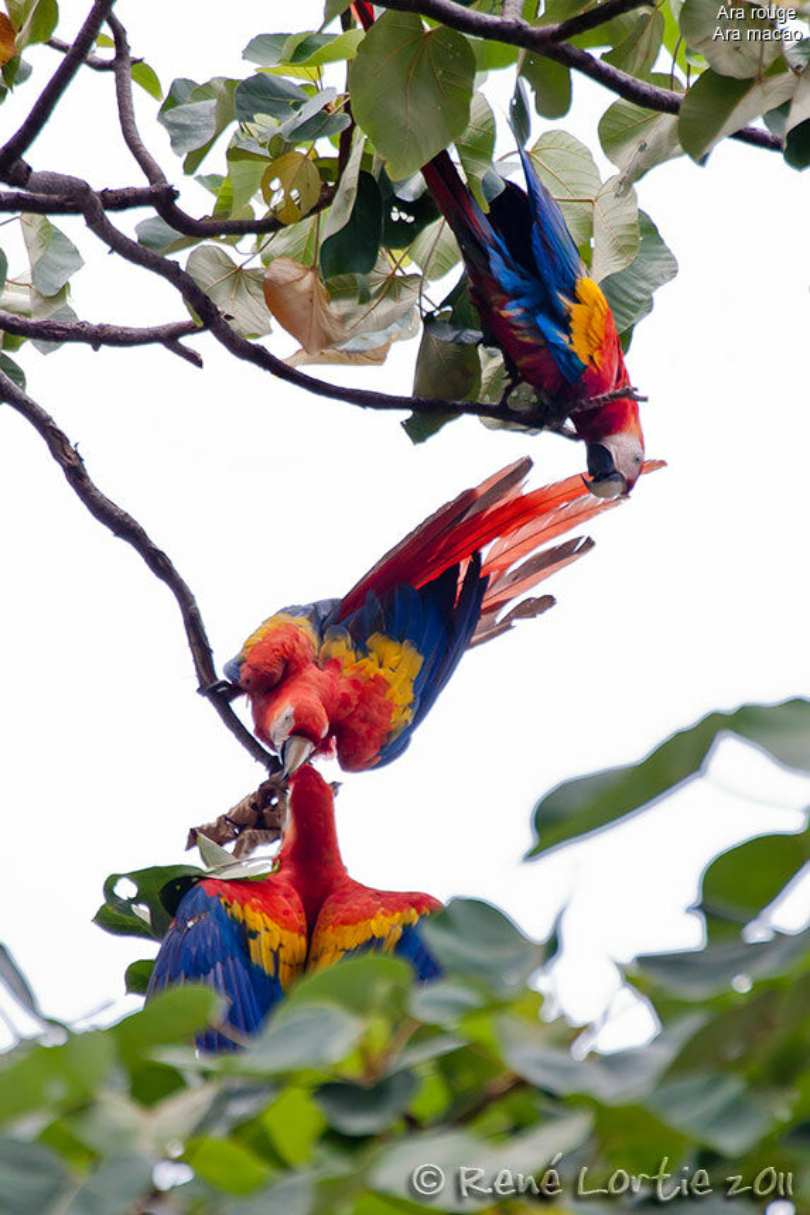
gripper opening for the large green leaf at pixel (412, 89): 0.12 m
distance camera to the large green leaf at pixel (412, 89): 1.93 m
